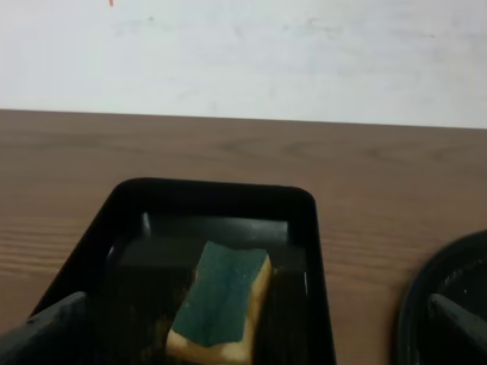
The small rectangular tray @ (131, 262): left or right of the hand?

left

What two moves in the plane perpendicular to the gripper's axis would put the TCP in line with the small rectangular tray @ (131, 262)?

107 mm to the left, 136 mm down

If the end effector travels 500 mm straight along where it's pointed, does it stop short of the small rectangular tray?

no

